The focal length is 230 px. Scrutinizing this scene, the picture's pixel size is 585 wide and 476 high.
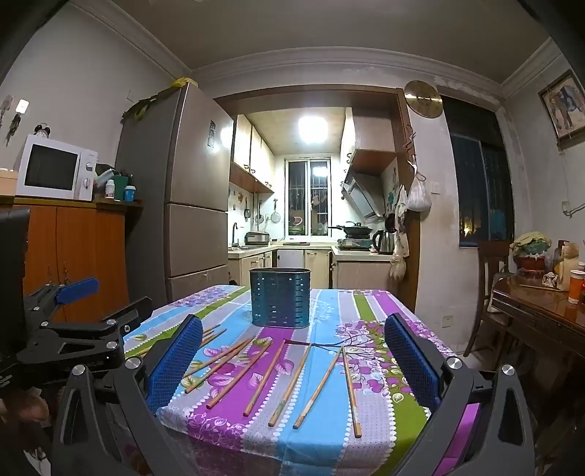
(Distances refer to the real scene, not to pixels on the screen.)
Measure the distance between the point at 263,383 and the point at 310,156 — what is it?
381.1cm

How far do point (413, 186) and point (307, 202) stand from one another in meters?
2.532

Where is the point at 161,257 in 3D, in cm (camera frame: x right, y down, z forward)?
(-62.3, 3.7, 95.2)

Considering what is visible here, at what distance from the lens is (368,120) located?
1.644 meters

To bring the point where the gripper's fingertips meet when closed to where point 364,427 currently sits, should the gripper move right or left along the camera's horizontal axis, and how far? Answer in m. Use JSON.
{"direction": "right", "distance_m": 0.086}

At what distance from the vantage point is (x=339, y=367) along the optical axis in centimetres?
34.4

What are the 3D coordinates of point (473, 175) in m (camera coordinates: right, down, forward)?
(1.516, -0.618, 1.344)

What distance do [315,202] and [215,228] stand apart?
8.844 ft

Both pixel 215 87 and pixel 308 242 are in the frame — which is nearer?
pixel 215 87

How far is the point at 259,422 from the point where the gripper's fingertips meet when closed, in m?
0.197

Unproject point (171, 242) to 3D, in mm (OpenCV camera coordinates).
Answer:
(-555, -31, 944)

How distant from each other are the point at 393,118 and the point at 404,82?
36.9 cm

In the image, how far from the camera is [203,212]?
118.0cm

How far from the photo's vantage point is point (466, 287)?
4.377 ft

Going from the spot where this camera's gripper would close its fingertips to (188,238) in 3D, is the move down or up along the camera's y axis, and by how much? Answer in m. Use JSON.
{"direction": "up", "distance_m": 0.094}

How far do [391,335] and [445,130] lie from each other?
6.341 feet

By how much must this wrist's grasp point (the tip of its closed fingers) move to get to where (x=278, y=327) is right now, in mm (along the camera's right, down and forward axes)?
(-32, 154, 404)

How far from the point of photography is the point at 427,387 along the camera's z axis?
2.53 inches

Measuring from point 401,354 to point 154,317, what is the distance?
64.6cm

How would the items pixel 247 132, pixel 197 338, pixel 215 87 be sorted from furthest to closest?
pixel 247 132, pixel 215 87, pixel 197 338

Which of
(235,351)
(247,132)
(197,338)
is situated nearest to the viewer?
(197,338)

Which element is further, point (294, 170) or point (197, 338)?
point (294, 170)

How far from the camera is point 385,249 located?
1.816 meters

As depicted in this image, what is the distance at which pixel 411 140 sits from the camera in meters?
1.333

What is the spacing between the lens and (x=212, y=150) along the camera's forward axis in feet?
3.944

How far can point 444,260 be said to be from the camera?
1354 mm

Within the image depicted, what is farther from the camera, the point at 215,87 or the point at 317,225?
the point at 317,225
